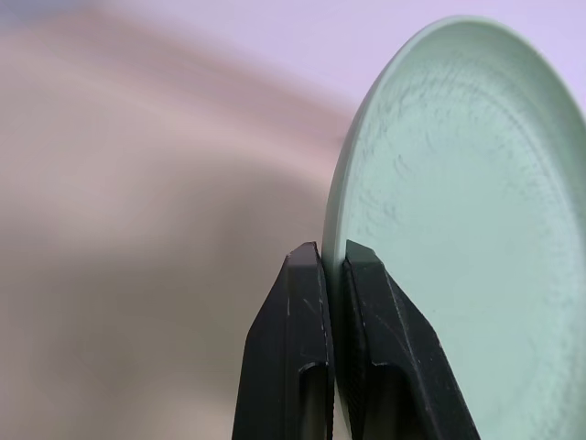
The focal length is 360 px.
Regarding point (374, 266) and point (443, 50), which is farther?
point (443, 50)

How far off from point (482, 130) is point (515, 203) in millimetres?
40

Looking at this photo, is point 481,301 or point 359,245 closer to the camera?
point 359,245

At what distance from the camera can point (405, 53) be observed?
0.12m

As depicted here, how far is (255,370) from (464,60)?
148 mm

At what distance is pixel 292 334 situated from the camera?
65 mm

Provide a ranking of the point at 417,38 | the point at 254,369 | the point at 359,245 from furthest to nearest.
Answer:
the point at 417,38
the point at 359,245
the point at 254,369

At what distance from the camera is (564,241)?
0.628 ft

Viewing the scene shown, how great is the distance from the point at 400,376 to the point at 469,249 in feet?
0.32

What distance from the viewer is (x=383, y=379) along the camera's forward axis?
6.3 cm

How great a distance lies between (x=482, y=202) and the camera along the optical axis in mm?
155

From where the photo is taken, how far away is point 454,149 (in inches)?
5.85

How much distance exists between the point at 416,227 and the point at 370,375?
78 mm

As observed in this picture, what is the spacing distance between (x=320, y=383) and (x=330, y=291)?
2.5 cm

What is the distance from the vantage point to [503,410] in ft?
0.47

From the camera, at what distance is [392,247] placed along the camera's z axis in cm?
12.2

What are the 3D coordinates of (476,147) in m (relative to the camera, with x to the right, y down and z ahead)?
(0.080, -0.033, 0.158)

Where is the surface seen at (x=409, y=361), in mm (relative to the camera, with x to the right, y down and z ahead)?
(20, 24, 62)

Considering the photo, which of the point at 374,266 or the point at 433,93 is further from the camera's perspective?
the point at 433,93

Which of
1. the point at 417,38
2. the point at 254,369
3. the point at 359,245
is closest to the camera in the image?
the point at 254,369

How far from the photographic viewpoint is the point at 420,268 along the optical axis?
0.13 metres

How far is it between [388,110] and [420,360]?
0.09 m

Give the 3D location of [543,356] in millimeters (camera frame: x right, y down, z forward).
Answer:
(115, 62, 164)
